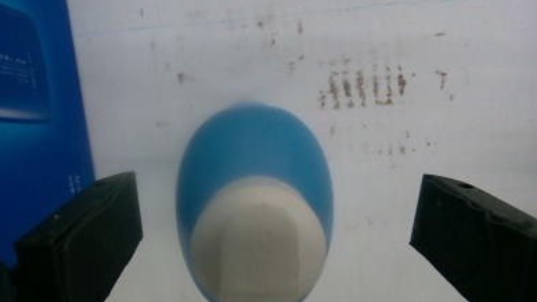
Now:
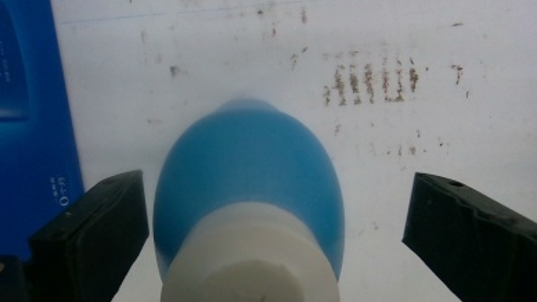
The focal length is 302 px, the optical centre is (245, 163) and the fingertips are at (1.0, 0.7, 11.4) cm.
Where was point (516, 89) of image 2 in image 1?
[496, 93]
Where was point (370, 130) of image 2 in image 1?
[362, 131]
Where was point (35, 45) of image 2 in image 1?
[56, 54]
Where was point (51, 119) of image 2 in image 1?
[69, 122]
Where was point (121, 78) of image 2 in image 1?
[132, 84]
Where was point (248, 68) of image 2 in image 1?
[249, 75]
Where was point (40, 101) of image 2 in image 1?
[60, 106]
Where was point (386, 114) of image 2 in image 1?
[377, 116]
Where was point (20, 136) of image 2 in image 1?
[41, 137]
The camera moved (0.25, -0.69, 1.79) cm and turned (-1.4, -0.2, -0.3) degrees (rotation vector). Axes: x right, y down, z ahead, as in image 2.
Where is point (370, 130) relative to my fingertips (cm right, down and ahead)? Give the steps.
Same point in image 1: (362, 131)
Lens distortion: small
Without the rotation = (362, 131) rotated by (1.4, 0.2, 0.3) degrees = (364, 124)
Parallax in x = 364 − 370 = -6 px, too small to triangulate
Depth ≈ 23.4 cm
Right of the camera = (x − centre x) × depth / focal length = (370 − 245) × 23.4 / 302 = 9.7 cm
Down from the camera = (y − centre y) × depth / focal length = (130 − 163) × 23.4 / 302 = -2.6 cm
Offset = (right, down, depth) − fingertips = (9.7, -2.6, 23.4) − (1.0, 0.7, 11.4) = (8.7, -3.3, 12.0) cm
If I closed now, would that point be between the fingertips? no
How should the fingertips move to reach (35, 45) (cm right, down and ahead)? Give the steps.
Same point in image 1: (56, 54)
Lens distortion: small
Without the rotation = (56, 54) rotated by (1.4, 0.2, 0.3) degrees = (56, 45)
Parallax in x = 56 − 35 = 21 px
Pixels from centre = 56 − 245 = -189 px
Depth = (focal length × move right − pixels from centre × move ahead) / parallax = (302 × 0.25 − (-189) × 1.79) / 21 = (75.5 − (-338.31)) / 21 = 413.81 / 21 = 19.7 cm
Right of the camera ≈ -13.9 cm
Down from the camera ≈ -7.9 cm
Offset = (right, down, depth) − fingertips = (-13.9, -7.9, 19.7) − (1.0, 0.7, 11.4) = (-14.9, -8.6, 8.3) cm
If I closed now, would that point be between the fingertips? no
